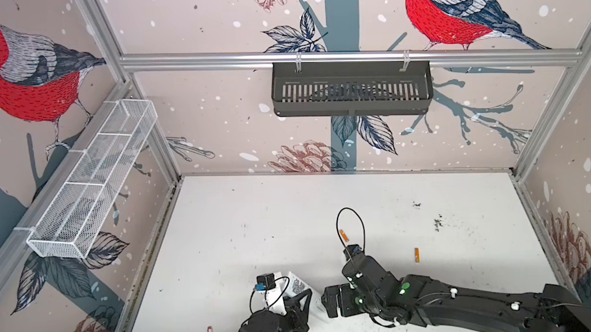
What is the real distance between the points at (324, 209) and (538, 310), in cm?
73.2
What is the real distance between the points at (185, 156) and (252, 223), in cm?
37.1
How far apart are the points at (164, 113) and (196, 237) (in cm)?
39.1
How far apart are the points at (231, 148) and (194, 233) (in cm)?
31.6
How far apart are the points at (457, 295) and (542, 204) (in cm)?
77.9
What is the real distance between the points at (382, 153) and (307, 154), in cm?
25.7
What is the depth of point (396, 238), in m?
1.089
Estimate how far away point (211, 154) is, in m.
1.252
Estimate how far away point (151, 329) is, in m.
0.899
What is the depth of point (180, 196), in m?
1.214
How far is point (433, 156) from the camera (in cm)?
124.1
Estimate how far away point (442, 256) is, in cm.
103.3
